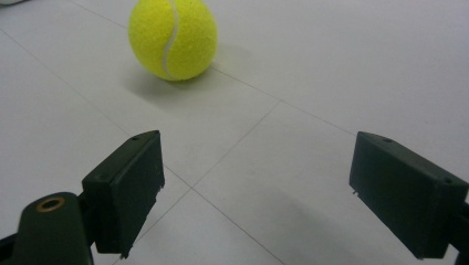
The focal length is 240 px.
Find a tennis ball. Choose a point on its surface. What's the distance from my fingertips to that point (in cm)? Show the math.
Where the fingertips would meet: pixel (253, 146), depth: about 11.2 cm
Tennis ball: pixel (172, 24), depth: about 15.6 cm
Forward = object depth - fingertip depth = 15.6 - 11.2 = 4.4 cm
Right of the fingertips: about -4.9 cm
Down from the fingertips: about -7.7 cm
Straight-line distance = sqrt(forward^2 + right^2 + down^2) = sqrt(4.4^2 + (-4.9)^2 + (-7.7)^2) = 10.1 cm
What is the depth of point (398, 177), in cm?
7.2
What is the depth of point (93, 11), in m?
0.312
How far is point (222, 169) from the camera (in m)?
0.146
